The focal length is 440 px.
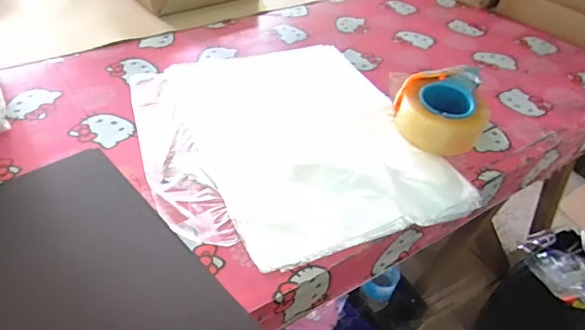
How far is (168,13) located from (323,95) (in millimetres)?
393

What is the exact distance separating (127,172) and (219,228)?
0.508 ft

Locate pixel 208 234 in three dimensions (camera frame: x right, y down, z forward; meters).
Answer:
(-0.097, 0.079, 0.497)

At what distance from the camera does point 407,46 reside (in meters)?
0.923

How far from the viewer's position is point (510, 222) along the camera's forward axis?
5.697 feet

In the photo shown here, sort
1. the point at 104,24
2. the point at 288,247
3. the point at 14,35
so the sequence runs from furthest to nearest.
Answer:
the point at 104,24 → the point at 14,35 → the point at 288,247

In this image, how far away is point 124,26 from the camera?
846mm

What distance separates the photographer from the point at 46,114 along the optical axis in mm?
635

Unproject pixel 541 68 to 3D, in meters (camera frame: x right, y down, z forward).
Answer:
(0.467, -0.180, 0.880)

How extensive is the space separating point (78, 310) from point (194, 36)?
0.607 metres

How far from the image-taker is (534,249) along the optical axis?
122.1 centimetres

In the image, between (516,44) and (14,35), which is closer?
(14,35)

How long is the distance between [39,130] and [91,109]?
0.080 m

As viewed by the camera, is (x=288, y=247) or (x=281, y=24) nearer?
(x=288, y=247)

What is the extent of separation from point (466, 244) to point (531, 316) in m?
0.335

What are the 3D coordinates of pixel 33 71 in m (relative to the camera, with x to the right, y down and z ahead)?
(-0.419, -0.150, 0.700)

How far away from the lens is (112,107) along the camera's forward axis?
0.666 metres

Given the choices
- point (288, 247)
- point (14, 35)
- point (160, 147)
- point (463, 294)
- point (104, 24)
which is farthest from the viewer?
point (463, 294)

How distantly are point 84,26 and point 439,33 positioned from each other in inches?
28.04

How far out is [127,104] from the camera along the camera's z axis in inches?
26.57

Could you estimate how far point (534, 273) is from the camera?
1.175 m

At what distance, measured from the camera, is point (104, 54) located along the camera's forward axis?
2.542ft

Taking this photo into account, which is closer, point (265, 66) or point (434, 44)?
point (265, 66)
